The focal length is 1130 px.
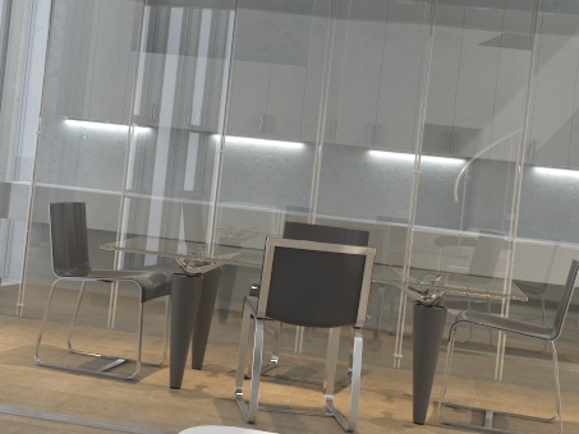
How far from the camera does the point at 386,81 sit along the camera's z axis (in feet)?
25.3

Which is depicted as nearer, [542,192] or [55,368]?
[55,368]

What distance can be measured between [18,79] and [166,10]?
1.18 m

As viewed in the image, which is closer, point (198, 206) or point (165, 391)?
point (165, 391)

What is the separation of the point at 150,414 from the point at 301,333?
95.4 inches

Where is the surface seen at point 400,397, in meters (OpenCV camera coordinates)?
(0.64, 1.05, 6.75)

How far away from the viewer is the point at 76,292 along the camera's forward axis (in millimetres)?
7988

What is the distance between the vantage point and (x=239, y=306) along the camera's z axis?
25.8 ft

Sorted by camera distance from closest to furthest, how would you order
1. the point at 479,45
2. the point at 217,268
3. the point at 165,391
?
the point at 165,391, the point at 217,268, the point at 479,45

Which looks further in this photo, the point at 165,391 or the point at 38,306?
the point at 38,306

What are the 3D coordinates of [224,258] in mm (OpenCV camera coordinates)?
(-354, 223, 6142)

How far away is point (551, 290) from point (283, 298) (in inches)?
106

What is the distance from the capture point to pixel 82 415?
5.36 m

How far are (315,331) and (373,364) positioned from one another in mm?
448

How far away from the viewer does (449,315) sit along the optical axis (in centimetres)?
771

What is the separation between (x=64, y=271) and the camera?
6.55 meters

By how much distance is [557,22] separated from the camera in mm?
7590

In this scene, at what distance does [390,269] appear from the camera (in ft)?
21.7

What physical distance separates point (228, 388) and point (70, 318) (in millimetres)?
2016

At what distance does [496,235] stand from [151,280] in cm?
245

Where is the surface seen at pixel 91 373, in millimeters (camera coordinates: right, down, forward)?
(-1108, 874, 6329)

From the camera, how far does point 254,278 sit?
784 centimetres

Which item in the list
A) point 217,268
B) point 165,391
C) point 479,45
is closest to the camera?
point 165,391
